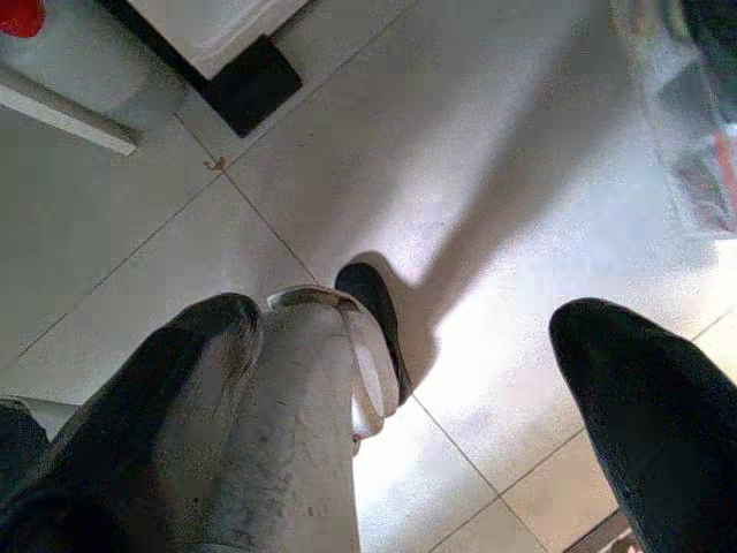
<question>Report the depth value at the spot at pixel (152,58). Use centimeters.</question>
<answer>Roughly 52.5cm from the viewpoint.</answer>
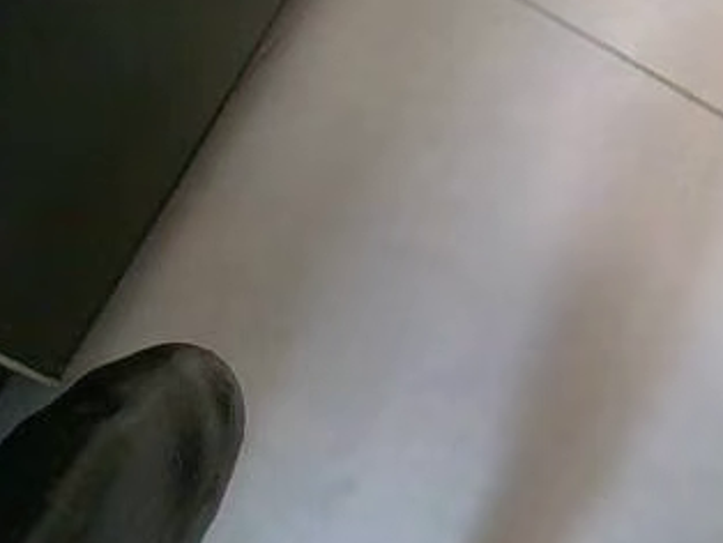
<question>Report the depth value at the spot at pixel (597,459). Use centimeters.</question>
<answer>Roughly 62.6cm from the viewpoint.</answer>
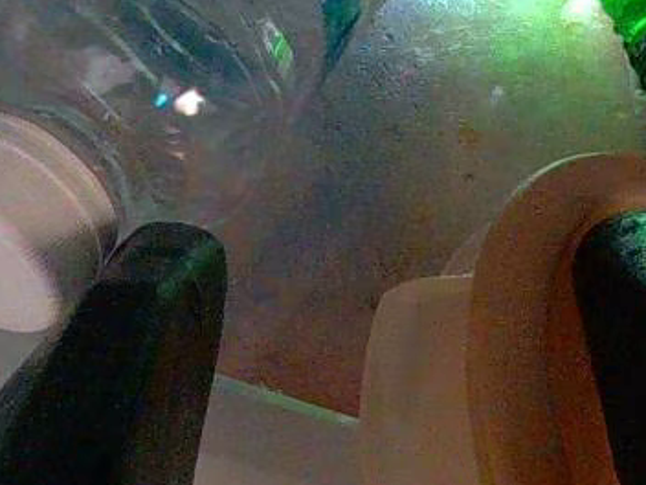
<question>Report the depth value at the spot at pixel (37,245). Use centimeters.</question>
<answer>Roughly 8.7cm from the viewpoint.</answer>
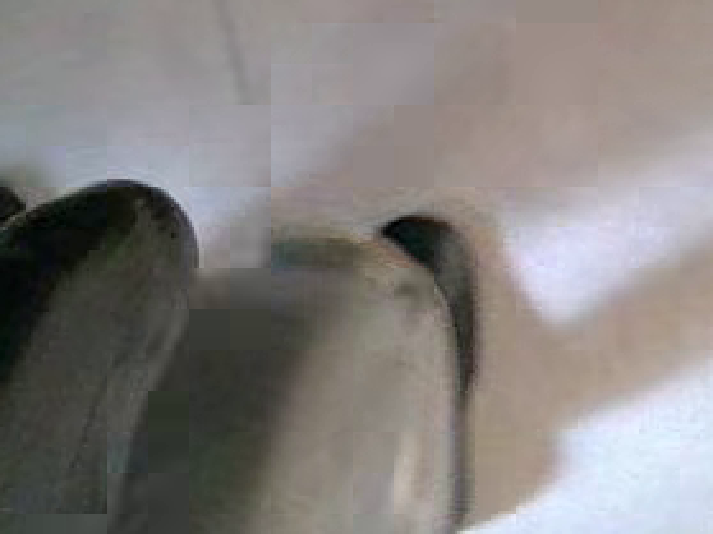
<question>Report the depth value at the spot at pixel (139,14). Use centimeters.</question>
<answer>Roughly 62.9cm from the viewpoint.</answer>
